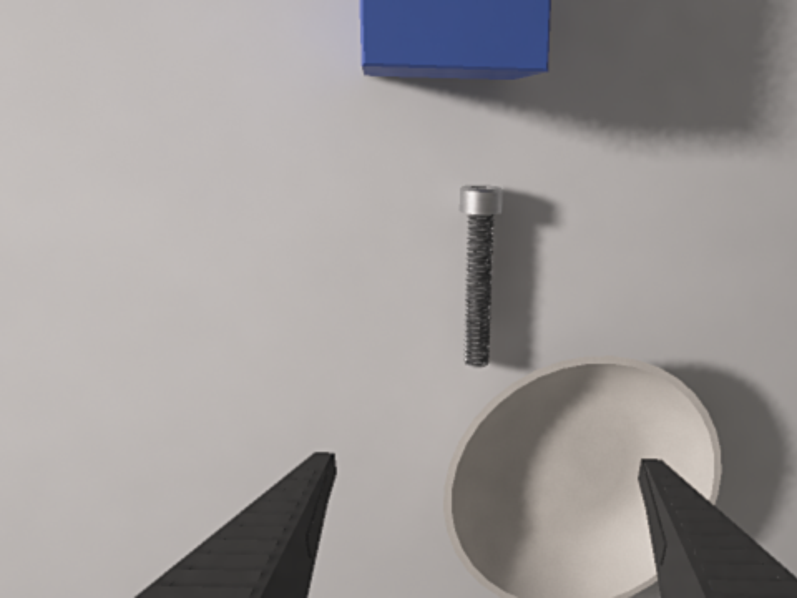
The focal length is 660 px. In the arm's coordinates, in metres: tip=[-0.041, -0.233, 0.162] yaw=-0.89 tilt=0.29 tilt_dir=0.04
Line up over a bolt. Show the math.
Bolt: at (479, 268)
Where the gripper would land: (441, 322)
Error right in the image ≈ 0.012 m
Error up in the image ≈ 0.024 m
Image right, in the arm's axes = (cos(yaw), sin(yaw)) = (cos(-0.89), sin(-0.89)) = (0.629, -0.777)
Image up, in the arm's axes = (-sin(yaw), cos(yaw)) = (0.777, 0.629)
Move = error right × image right + error up × image up = 0.012 × (0.629, -0.777) + 0.024 × (0.777, 0.629) = (0.026, 0.006) m
New position = tip + move = (-0.041, -0.233) + (0.026, 0.006) = (-0.015, -0.227) m
Length of the move = √(0.026² + 0.006²) = 0.027 m
Already lined up (within 0.02 m)? 0.027 ≥ 0.02, so no
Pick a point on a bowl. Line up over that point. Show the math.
Bowl: at (573, 477)
Where the gripper would land: (441, 322)
Error right in the image ≈ 0.055 m
Error up in the image ≈ -0.069 m
Image right, in the arm's axes = (cos(yaw), sin(yaw)) = (cos(-0.89), sin(-0.89)) = (0.629, -0.777)
Image up, in the arm's axes = (-sin(yaw), cos(yaw)) = (0.777, 0.629)
Move = error right × image right + error up × image up = 0.055 × (0.629, -0.777) + (-0.069) × (0.777, 0.629) = (-0.019, -0.086) m
New position = tip + move = (-0.041, -0.233) + (-0.019, -0.086) = (-0.060, -0.319) m
Length of the move = √((-0.019)² + (-0.086)²) = 0.088 m
Already lined up (within 0.02 m)? 0.088 ≥ 0.02, so no
